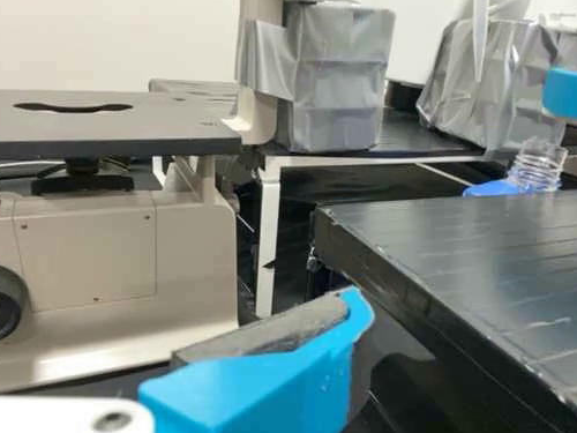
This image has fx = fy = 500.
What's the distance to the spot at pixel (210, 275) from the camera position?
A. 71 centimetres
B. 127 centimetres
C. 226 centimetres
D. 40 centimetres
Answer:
D.
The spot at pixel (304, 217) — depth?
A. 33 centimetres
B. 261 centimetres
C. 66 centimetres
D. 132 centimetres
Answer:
C.
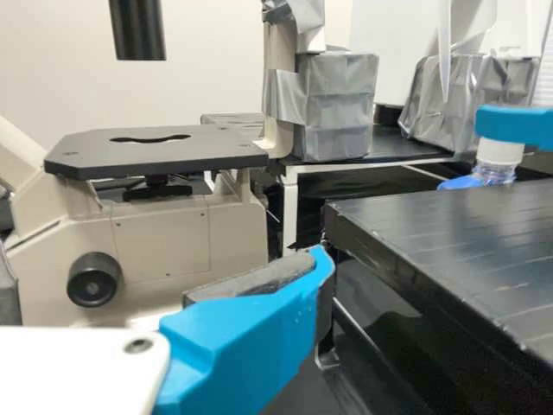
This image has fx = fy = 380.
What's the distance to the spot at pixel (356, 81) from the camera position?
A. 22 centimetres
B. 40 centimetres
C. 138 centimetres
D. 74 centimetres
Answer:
B.
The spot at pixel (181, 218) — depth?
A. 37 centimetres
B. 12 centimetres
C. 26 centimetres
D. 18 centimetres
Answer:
A.
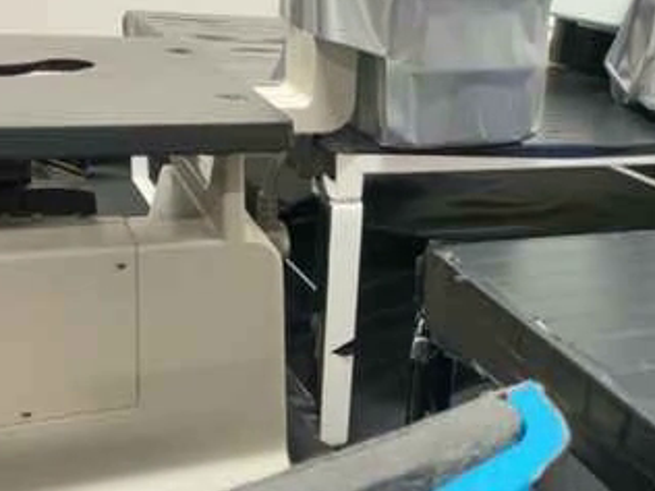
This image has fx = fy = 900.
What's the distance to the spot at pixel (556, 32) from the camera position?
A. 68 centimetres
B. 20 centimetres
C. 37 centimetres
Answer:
A.
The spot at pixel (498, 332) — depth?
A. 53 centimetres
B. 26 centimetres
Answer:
B.
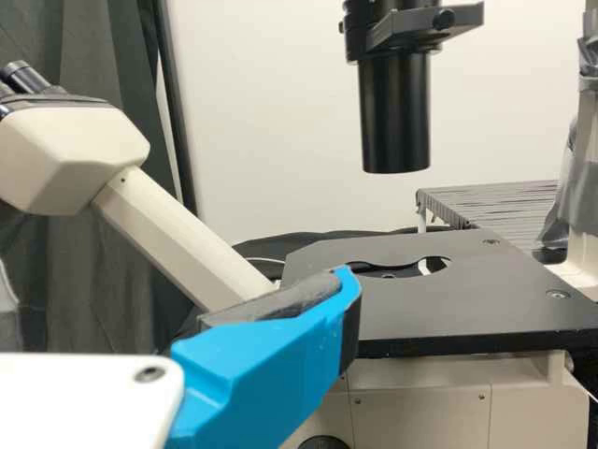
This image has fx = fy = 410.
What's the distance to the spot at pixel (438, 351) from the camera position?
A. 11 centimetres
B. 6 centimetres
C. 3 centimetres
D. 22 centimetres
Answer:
D.
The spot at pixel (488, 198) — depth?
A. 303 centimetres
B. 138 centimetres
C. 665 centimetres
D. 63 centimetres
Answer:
D.
